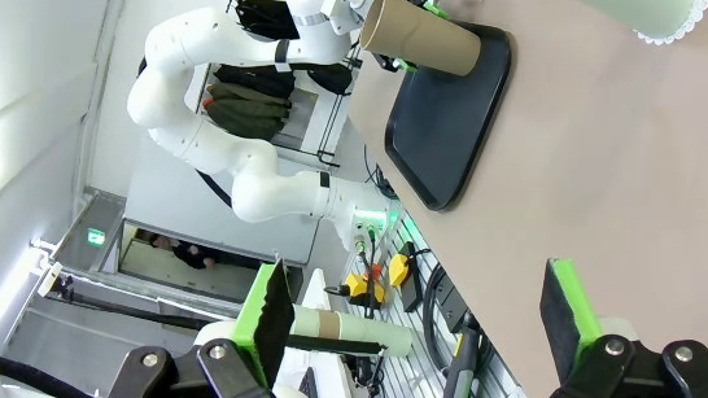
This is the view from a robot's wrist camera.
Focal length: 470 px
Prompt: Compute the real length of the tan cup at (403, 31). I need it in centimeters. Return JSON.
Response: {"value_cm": 16.7}

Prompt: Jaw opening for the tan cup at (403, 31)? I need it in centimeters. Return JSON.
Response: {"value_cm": 7.1}

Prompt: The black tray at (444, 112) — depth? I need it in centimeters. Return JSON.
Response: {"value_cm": 71.5}

